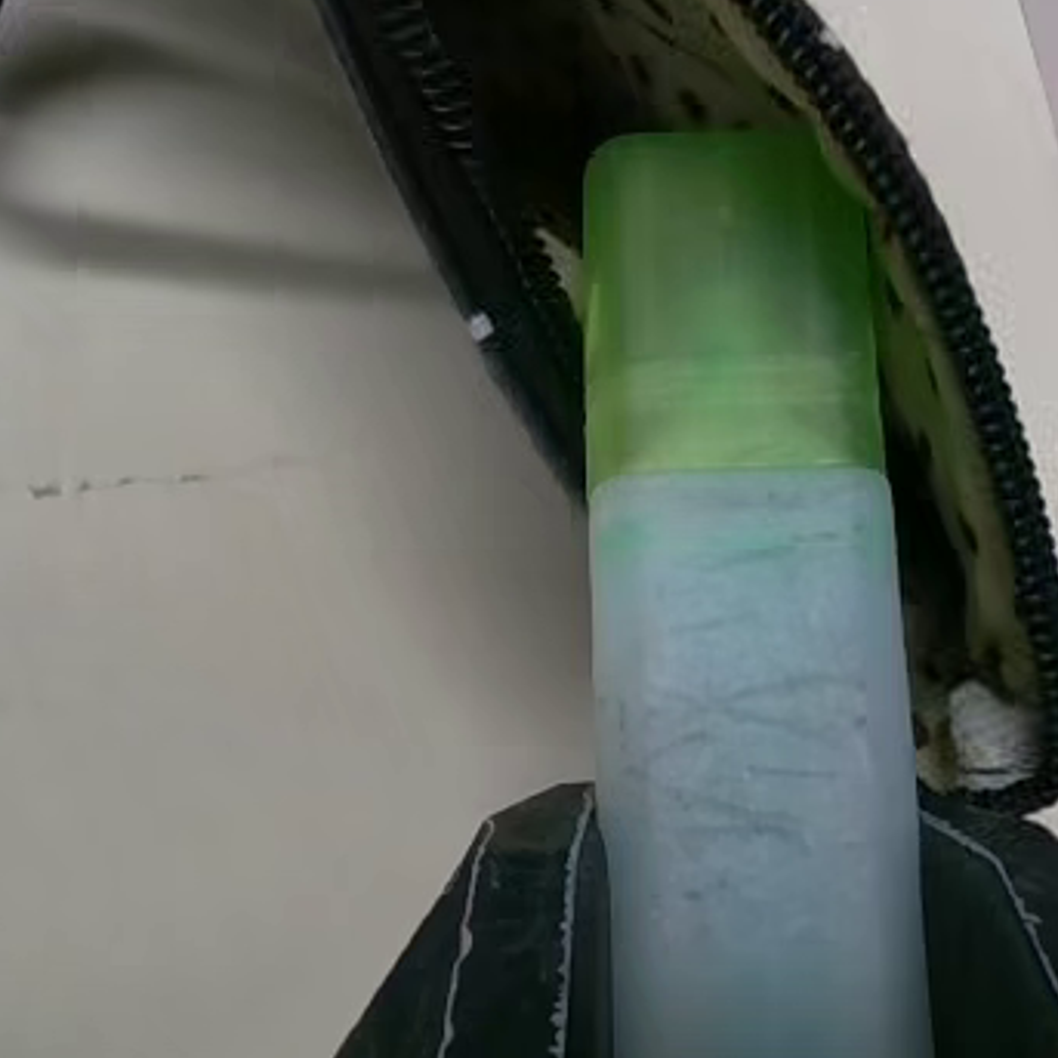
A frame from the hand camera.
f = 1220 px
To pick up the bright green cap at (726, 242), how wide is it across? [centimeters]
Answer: 2.2 cm.
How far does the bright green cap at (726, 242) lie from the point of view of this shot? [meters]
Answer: 0.095 m.
